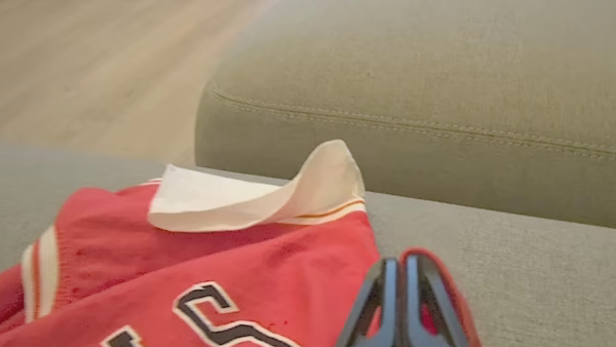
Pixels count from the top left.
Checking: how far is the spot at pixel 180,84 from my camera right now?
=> 114.4 centimeters
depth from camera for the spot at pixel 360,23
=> 50.0 centimeters
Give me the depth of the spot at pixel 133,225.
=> 26.5 centimeters
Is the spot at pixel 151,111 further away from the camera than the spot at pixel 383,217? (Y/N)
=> Y
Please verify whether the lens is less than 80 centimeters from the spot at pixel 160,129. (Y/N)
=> N
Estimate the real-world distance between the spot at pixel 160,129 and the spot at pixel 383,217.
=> 81.4 centimeters
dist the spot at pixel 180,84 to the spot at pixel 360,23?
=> 71.8 centimeters
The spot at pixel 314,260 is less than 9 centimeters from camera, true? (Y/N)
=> N
